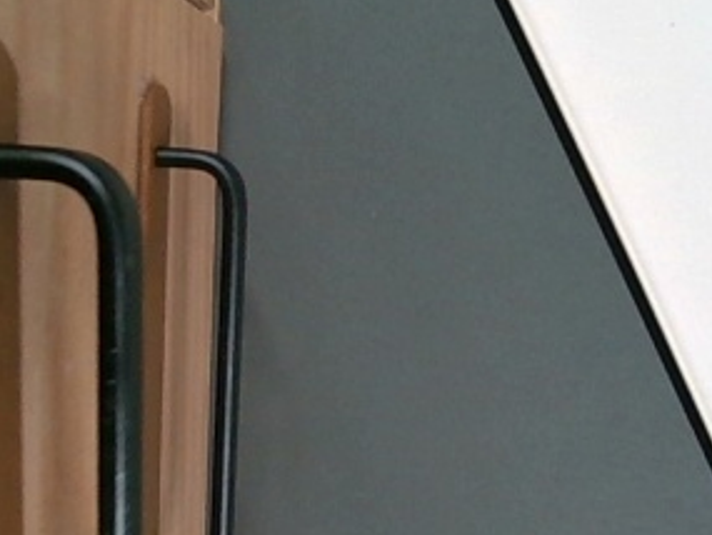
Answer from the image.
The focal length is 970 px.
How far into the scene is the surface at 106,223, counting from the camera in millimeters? 188 mm
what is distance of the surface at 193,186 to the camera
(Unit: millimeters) 373 mm
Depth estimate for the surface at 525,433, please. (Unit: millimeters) 474 mm
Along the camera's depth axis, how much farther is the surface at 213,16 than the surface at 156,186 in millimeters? 113 mm
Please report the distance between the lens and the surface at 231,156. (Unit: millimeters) 469 mm
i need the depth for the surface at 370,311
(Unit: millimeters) 473 mm
